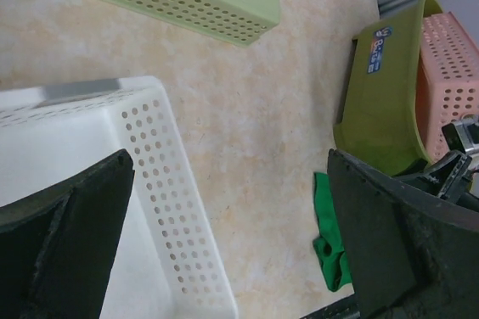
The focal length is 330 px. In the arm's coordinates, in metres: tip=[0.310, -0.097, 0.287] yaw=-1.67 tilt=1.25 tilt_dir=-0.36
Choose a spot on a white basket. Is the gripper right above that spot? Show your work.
White basket: pixel (32, 137)
Spot straight below the gripper: (80, 190)
Gap right in the image ≈ -0.057 m
Gap up in the image ≈ 0.047 m
Image right, in the arm's axes = (cos(yaw), sin(yaw)) = (cos(-1.67), sin(-1.67)) = (-0.099, -0.995)
Image up, in the arm's axes = (-sin(yaw), cos(yaw)) = (0.995, -0.099)
Move = gap right * image right + gap up * image up = -0.057 * (-0.099, -0.995) + 0.047 * (0.995, -0.099) = (0.052, 0.052) m
Target = tip + move = (0.310, -0.097) + (0.052, 0.052) = (0.362, -0.045) m
Distance to move = sqrt(0.052^2 + 0.052^2) = 0.074 m
Lined up (within 0.02 m)? 0.074 >= 0.02, so no
